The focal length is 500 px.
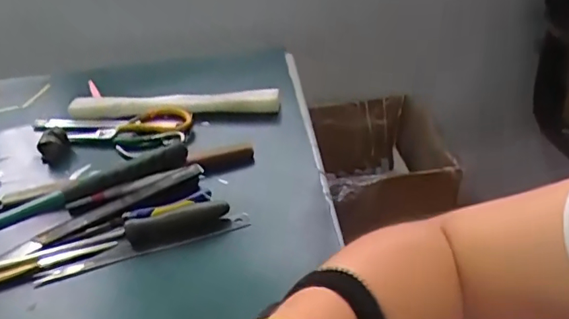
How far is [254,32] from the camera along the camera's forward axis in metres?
0.83

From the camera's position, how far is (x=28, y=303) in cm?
46.9

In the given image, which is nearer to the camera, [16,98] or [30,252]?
[30,252]

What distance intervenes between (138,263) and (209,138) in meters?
0.23

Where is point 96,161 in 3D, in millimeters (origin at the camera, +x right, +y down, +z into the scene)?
(-247, 2, 662)

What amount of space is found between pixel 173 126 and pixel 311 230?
26.7 centimetres

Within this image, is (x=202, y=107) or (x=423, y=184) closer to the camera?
(x=202, y=107)

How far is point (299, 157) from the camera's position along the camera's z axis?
62.0 centimetres

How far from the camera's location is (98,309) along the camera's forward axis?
19.33 inches

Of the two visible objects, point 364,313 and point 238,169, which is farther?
point 238,169

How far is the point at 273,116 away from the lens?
2.310ft

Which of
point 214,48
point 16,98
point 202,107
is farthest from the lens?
point 214,48

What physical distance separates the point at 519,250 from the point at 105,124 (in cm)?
57.5

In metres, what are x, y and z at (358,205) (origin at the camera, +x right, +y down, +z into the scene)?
(0.162, 0.100, 1.100)

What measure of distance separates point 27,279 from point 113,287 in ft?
0.26

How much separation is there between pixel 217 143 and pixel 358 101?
71.9cm

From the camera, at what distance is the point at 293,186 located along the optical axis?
58.2cm

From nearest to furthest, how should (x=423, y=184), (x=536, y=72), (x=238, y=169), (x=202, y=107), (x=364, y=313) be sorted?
1. (x=364, y=313)
2. (x=238, y=169)
3. (x=202, y=107)
4. (x=423, y=184)
5. (x=536, y=72)

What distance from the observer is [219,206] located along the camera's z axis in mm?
522

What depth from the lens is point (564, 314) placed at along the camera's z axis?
0.28m

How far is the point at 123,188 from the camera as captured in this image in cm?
56.3

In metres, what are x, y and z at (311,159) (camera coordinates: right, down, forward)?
(0.032, 0.000, 0.608)

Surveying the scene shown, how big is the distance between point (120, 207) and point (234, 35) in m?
0.46
